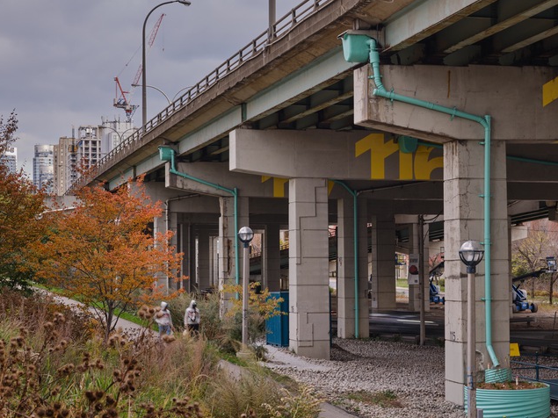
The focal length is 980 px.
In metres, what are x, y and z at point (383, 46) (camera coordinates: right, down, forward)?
(2.48, -3.85, 23.08)

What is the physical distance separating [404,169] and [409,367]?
6.75 m

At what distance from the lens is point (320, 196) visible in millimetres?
36502

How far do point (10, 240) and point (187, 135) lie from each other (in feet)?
59.6

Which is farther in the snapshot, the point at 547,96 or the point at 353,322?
the point at 353,322

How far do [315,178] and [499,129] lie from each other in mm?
13566

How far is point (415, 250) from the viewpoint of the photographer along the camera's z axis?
67831mm

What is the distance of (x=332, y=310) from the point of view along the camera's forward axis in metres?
67.6

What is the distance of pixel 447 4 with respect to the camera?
64.2 feet

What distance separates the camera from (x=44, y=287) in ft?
136

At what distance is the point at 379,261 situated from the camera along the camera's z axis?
7478 cm

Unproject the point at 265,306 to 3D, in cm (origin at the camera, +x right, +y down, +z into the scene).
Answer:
(-46, 359, 3647)

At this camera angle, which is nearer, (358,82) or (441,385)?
(358,82)

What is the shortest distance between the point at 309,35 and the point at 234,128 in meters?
12.0

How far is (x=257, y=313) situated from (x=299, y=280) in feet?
6.30

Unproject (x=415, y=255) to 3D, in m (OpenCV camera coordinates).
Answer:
(9.45, 3.19, 67.91)

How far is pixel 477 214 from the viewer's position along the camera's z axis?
76.5ft

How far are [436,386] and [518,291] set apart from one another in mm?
50824

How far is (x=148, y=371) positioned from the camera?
1186cm

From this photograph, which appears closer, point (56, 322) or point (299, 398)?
point (56, 322)

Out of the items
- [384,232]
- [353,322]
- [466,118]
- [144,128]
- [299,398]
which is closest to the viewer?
[299,398]

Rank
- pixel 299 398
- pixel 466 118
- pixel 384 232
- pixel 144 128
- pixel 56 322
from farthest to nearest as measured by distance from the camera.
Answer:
1. pixel 384 232
2. pixel 144 128
3. pixel 466 118
4. pixel 299 398
5. pixel 56 322

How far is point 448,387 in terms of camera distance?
2412 cm
